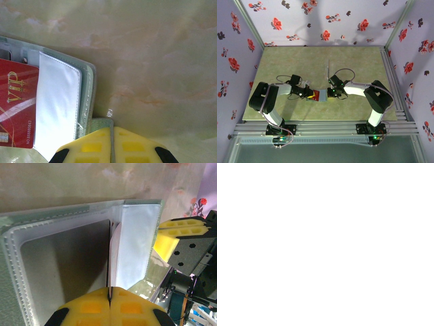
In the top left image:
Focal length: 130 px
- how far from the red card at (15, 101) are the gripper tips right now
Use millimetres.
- About 90 millimetres.
